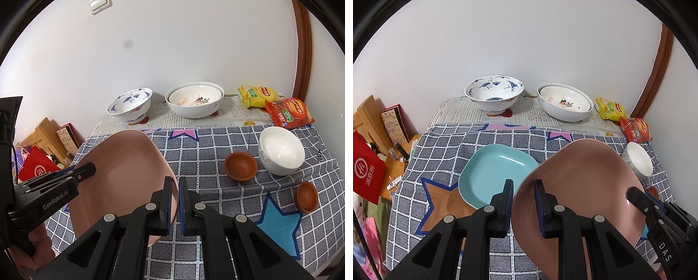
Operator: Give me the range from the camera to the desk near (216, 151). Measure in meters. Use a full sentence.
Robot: The camera is separated from the desk near (216, 151) by 0.315 m.
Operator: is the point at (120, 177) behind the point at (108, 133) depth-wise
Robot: No
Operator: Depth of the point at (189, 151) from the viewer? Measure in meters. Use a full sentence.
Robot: Measured from the camera, the point at (189, 151) is 0.330 m away.
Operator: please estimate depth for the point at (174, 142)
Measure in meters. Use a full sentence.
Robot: The camera sees the point at (174, 142) at a depth of 0.358 m.
